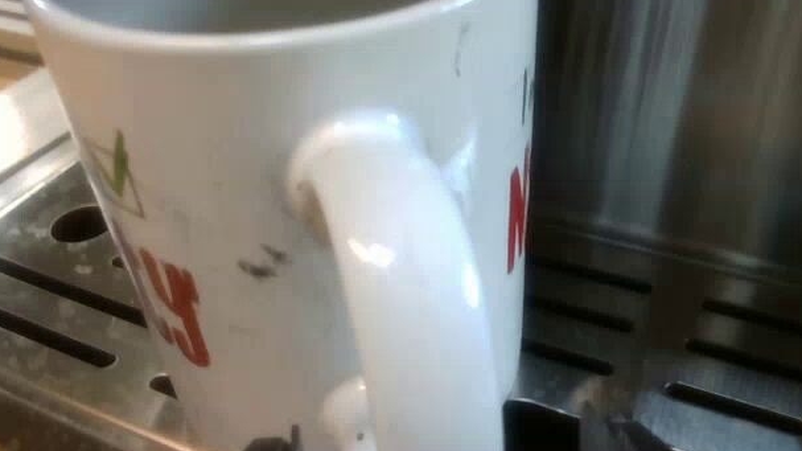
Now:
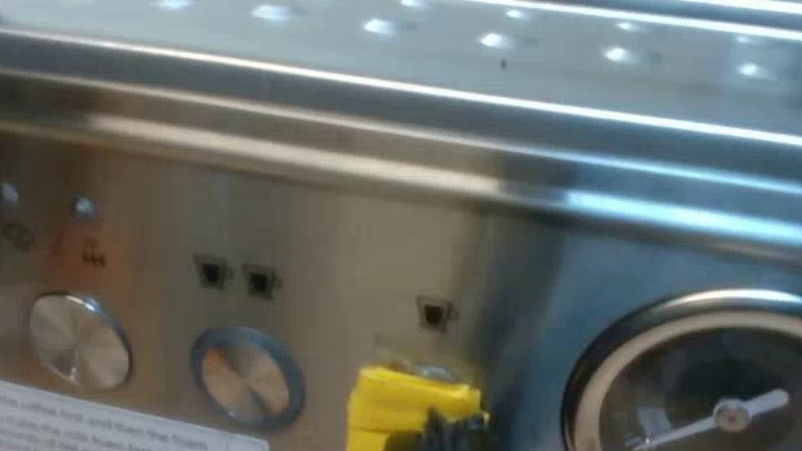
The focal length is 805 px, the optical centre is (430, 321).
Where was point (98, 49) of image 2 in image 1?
out of view
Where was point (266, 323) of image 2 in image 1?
out of view
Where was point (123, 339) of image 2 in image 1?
out of view
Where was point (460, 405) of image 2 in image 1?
out of view
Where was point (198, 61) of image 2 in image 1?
out of view
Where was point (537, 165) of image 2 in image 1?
out of view
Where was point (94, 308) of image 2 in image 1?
out of view
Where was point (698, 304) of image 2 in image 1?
out of view
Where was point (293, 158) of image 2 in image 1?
out of view
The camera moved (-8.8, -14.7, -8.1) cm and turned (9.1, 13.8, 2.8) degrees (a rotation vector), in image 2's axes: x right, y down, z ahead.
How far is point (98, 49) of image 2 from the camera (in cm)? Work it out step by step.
In image 1: out of view, so can't triangulate
Depth by eye ≈ 10.8 cm
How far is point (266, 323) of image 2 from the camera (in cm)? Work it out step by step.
In image 1: out of view, so can't triangulate
Depth by eye ≈ 12.3 cm
